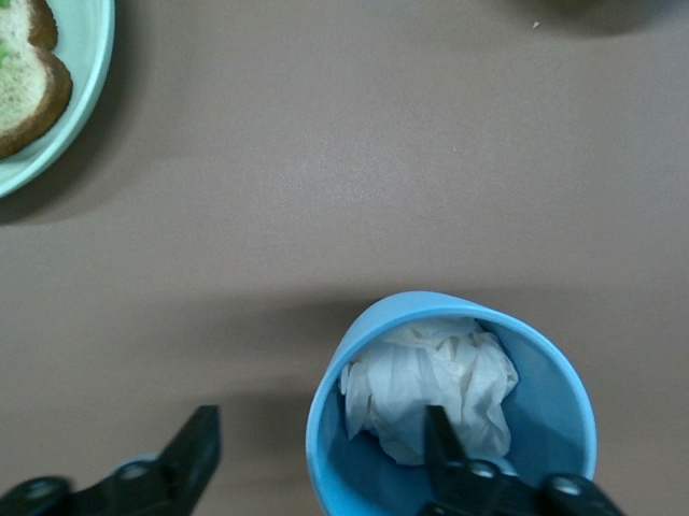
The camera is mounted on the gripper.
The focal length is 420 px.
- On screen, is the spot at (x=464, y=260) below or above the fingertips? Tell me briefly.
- The spot at (x=464, y=260) appears above the fingertips in the image.
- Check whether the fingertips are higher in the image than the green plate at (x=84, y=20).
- No.
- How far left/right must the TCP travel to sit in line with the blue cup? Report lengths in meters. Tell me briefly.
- That's 0.014 metres right.
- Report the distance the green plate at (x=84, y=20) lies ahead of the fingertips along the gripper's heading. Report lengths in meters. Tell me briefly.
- 0.050 metres.
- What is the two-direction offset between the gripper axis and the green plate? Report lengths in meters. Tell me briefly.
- Slide 0.117 metres left and 0.175 metres up.
